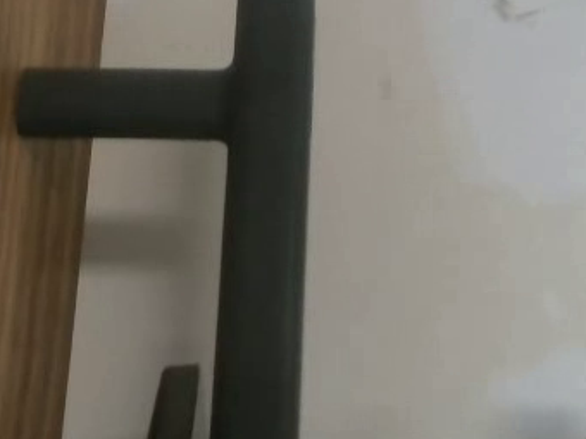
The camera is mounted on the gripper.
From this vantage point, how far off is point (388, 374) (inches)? 9.6
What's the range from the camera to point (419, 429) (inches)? 9.5
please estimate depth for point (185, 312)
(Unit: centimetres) 25.2
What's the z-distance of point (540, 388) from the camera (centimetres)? 24.1
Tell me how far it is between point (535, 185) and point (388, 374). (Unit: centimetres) 5.8
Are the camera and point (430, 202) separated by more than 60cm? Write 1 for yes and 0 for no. 0
